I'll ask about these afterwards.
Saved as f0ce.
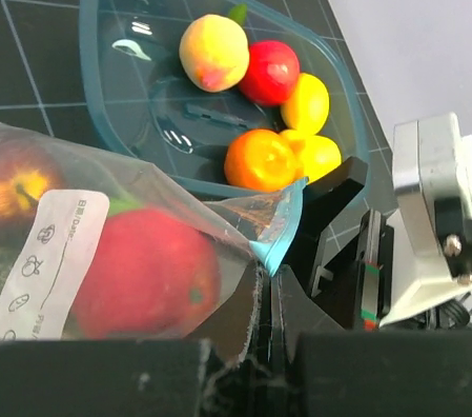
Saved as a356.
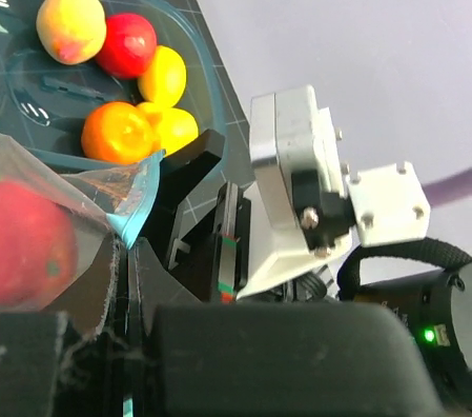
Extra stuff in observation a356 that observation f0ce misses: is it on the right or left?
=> Right.
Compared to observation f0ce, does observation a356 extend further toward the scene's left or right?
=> Right.
